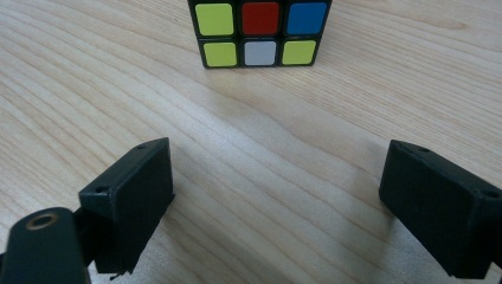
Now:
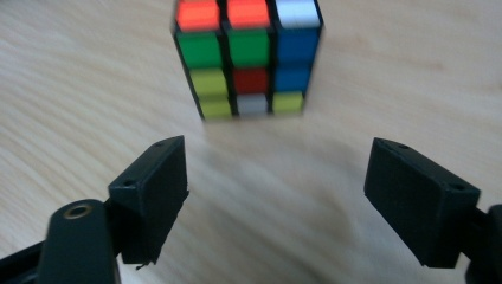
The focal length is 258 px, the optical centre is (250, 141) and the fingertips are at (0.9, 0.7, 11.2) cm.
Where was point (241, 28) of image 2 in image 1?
out of view
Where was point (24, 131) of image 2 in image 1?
[14, 74]
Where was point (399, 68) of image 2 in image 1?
[419, 26]
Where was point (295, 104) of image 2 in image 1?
[306, 56]
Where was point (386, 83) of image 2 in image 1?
[404, 41]
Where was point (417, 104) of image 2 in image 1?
[437, 64]
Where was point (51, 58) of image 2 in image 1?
[44, 2]
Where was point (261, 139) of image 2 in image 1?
[267, 88]
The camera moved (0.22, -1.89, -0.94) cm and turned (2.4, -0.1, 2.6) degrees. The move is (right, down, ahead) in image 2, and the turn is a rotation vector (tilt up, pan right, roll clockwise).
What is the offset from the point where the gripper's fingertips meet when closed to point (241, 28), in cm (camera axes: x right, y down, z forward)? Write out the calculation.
Match in image 1: out of view, so can't triangulate
Depth by eye: about 9.4 cm
Right of the camera = (x - centre x) * depth / focal length = (241 - 250) * 9.4 / 258 = -0.3 cm
Down from the camera = (y - centre y) * depth / focal length = (28 - 141) * 9.4 / 258 = -4.1 cm
From the fingertips = (right, down, depth) - fingertips = (-0.3, -4.1, 9.4) - (0.9, 0.7, 11.2) = (-1.2, -4.8, -1.8) cm
Is that point where the fingertips would close? no
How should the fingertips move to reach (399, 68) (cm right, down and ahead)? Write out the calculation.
Match in image 1: (419, 26)
Lens distortion: small
With the camera's turn undone = (419, 26) rotated by (-2.4, 0.1, -2.6) degrees = (412, 31)
Shift in y = 31 - 68 = -37 px
Pixels from centre = 31 - 141 = -110 px
Depth = (focal length * move down - pixels from centre * move ahead) / shift = (258 * (-1.89) - (-110) * (-0.94)) / (-37) = (-487.62 - 103.4) / (-37) = -591.02 / (-37) = 16.0 cm
Right of the camera = (x - centre x) * depth / focal length = (399 - 250) * 16.0 / 258 = 9.2 cm
Down from the camera = (y - centre y) * depth / focal length = (68 - 141) * 16.0 / 258 = -4.5 cm
From the fingertips = (right, down, depth) - fingertips = (9.2, -4.5, 16.0) - (0.9, 0.7, 11.2) = (8.3, -5.2, 4.8) cm
Is that point where the fingertips would close? no
